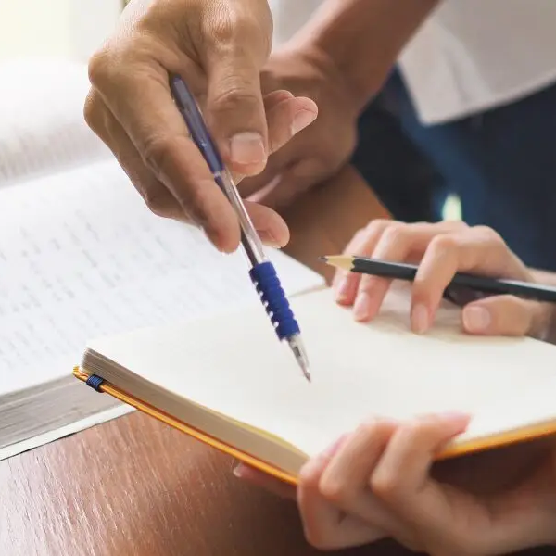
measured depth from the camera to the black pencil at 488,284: 62.5 cm
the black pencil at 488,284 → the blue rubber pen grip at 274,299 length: 11.3 cm
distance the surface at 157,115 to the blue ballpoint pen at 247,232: 5.7 cm
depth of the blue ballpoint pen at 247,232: 57.2 cm
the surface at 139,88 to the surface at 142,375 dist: 11.7 cm
